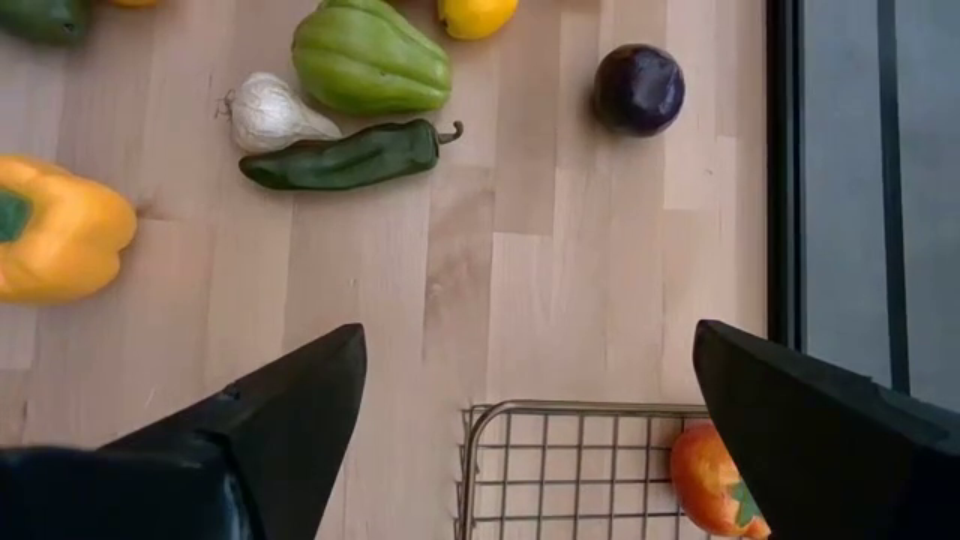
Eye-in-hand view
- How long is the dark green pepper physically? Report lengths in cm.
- 14.0 centimeters
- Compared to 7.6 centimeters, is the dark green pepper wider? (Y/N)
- N
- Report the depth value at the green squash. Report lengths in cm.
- 30.3 centimeters
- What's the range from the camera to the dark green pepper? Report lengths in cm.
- 31.3 centimeters
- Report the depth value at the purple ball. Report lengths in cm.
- 34.7 centimeters
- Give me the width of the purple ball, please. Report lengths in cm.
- 6.5 centimeters
